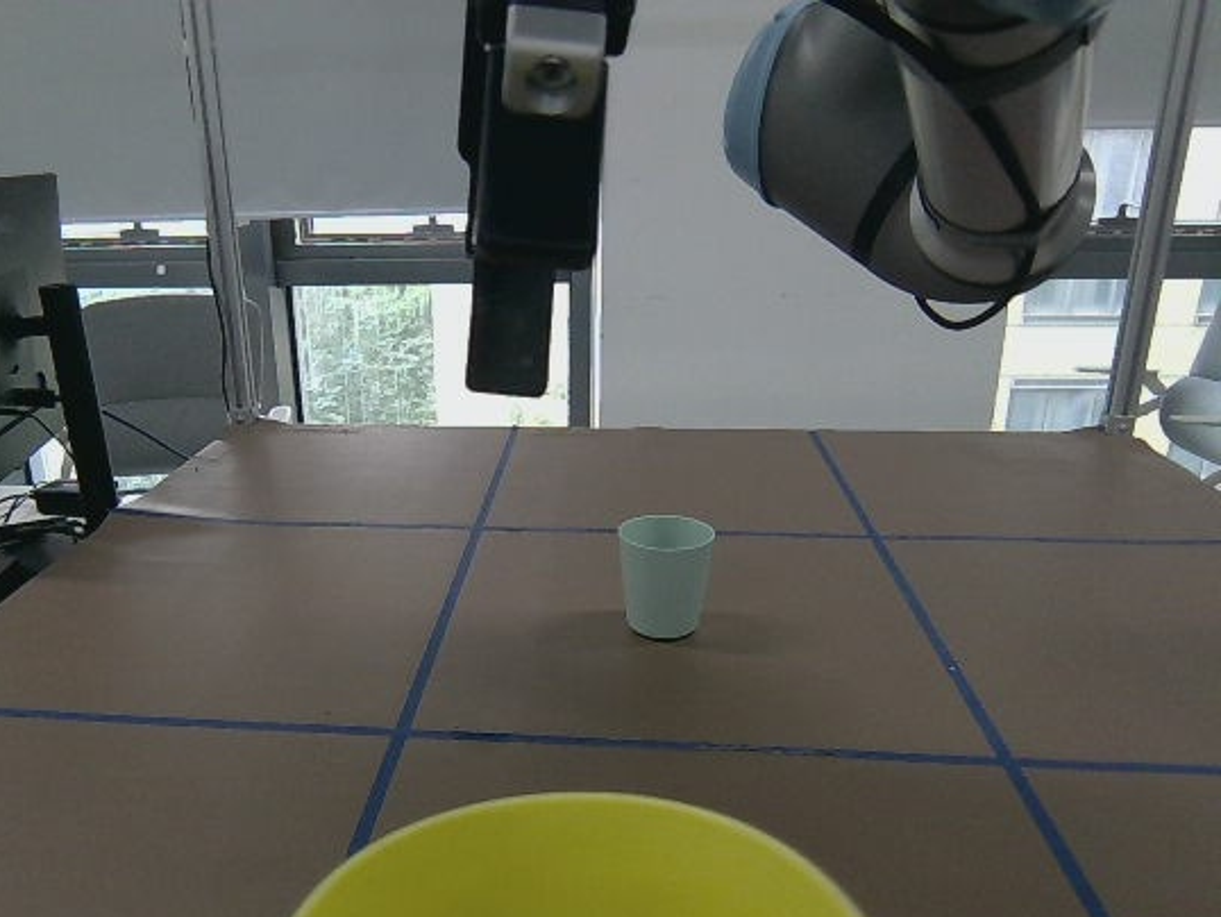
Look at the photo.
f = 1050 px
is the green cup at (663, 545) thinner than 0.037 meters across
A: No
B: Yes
A
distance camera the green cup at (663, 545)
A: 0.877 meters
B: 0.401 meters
A
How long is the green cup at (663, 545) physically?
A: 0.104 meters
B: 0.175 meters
A
